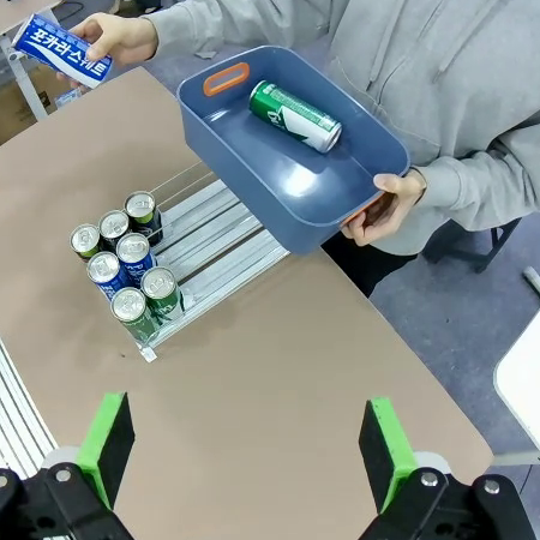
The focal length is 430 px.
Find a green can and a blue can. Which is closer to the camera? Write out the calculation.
Green can: at (310, 125), depth ≈ 56.9 cm
Blue can: at (135, 253), depth ≈ 64.1 cm
Compare the depths: 56.9 < 64.1
Closer to the camera: green can
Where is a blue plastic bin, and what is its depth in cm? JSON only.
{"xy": [303, 191], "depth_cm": 59.3}
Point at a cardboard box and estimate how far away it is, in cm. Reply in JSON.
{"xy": [1, 113], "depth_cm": 179.5}
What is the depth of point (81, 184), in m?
0.86
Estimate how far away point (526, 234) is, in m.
1.85
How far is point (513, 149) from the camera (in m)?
0.52
